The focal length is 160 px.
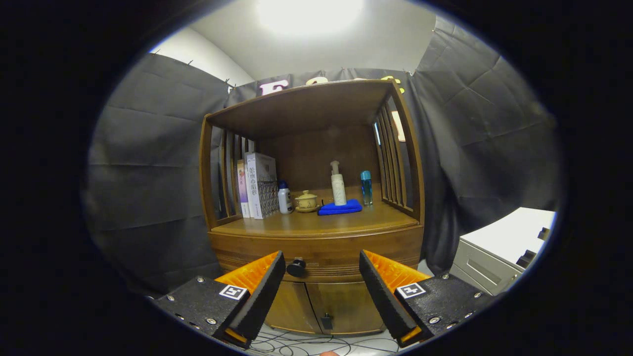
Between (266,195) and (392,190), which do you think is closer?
(392,190)

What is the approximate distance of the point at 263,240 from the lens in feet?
1.080

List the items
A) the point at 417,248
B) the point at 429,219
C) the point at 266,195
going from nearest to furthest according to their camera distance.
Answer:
1. the point at 417,248
2. the point at 266,195
3. the point at 429,219

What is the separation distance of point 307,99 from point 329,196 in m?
0.438

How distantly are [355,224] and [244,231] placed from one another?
0.278 metres

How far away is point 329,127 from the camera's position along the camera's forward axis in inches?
25.22

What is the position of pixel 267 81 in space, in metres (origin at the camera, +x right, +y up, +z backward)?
(-0.577, 1.256, -1.324)

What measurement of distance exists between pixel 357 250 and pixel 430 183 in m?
1.084

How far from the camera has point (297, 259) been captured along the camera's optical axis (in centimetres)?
30.4

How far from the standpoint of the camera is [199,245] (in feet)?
2.418

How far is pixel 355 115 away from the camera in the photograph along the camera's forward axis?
0.516 meters

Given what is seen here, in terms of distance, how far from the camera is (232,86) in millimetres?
1274

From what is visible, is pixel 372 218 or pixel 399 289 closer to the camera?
pixel 399 289

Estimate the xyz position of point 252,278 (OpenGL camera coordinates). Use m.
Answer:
(-0.050, -0.079, -0.092)

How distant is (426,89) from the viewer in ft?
3.070

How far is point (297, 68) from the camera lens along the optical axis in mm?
2017

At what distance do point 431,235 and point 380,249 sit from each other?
105.9cm

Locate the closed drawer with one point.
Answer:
[316, 257]
